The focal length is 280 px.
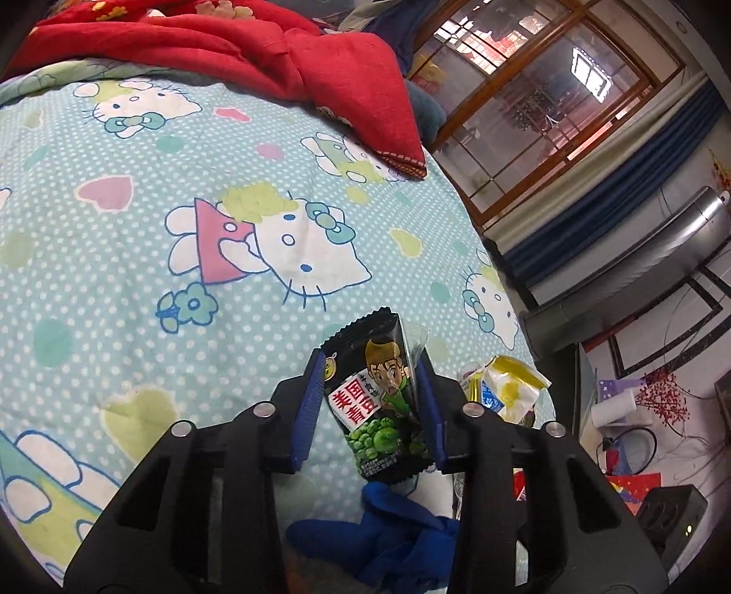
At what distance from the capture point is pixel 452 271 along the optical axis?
0.25 meters

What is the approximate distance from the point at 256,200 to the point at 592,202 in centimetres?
196.5

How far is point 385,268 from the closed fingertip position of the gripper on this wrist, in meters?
0.08

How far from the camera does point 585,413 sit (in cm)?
70.5

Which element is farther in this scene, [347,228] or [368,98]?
[368,98]

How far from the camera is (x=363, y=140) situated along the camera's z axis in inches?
10.87

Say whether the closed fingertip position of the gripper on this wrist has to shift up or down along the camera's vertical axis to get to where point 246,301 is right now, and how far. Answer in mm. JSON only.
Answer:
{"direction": "up", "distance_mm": 30}

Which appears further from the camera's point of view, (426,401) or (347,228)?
(347,228)

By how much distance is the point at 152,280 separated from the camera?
9.4cm

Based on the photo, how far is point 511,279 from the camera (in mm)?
1925

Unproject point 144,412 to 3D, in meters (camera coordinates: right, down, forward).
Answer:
(-0.078, 0.043, 0.069)

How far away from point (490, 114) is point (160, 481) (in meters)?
2.51

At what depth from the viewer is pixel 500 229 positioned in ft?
5.98

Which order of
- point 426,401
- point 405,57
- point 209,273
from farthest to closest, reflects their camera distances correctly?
1. point 405,57
2. point 209,273
3. point 426,401

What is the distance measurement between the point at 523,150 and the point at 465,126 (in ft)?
1.71

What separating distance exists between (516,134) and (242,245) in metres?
2.36

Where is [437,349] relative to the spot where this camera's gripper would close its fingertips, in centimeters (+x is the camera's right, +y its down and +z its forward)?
(4.9, 0.5, 5.2)

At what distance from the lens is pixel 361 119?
0.25 metres

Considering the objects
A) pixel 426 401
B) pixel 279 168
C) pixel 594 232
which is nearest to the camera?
pixel 426 401

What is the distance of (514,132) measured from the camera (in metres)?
1.73

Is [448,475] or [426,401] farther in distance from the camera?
[448,475]

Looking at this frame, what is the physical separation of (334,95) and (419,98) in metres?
1.64

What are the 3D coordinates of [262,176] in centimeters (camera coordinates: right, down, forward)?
(-6.7, -7.5, 16.5)

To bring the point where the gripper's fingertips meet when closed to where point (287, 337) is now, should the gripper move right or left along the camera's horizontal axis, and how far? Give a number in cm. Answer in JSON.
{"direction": "left", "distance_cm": 3.5}

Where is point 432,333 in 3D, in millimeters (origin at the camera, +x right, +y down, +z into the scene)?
(46, 29, 187)

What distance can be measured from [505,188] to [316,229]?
224.1 cm

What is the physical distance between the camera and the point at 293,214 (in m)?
0.16
